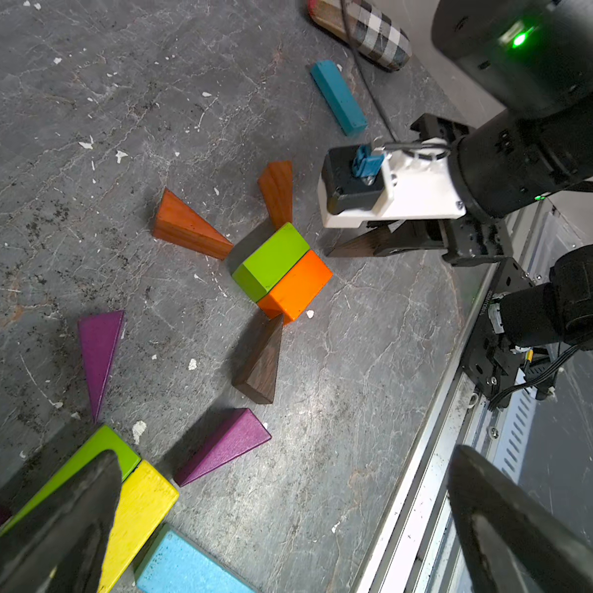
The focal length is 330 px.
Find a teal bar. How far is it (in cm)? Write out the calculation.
Pixel: (338, 98)
Endpoints: (318, 61), (359, 133)
Span in pixels = sqrt((359 - 318)^2 + (133 - 61)^2) = 83 px
True span: about 9.4 cm
Depth = focal length * true span / span in pixels = 330 * 9.4 / 83 = 37.4 cm
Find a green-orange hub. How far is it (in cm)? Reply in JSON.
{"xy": [274, 259], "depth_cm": 26.8}
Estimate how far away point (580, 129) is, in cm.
16.0
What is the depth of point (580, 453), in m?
0.410
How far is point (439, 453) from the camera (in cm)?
31.8
